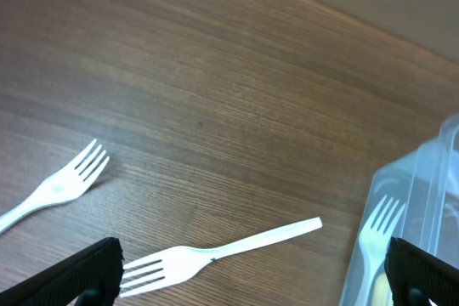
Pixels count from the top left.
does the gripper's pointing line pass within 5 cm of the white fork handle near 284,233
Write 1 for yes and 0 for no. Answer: 0
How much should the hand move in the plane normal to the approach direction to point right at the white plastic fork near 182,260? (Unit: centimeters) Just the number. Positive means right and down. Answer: -5.7, 9.9
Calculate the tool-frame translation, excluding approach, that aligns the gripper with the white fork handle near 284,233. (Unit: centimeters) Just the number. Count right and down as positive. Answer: 2.6, 9.6
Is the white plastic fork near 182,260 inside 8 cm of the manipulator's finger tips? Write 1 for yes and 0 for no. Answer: 0
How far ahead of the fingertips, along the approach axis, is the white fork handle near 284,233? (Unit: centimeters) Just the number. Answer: 11.5
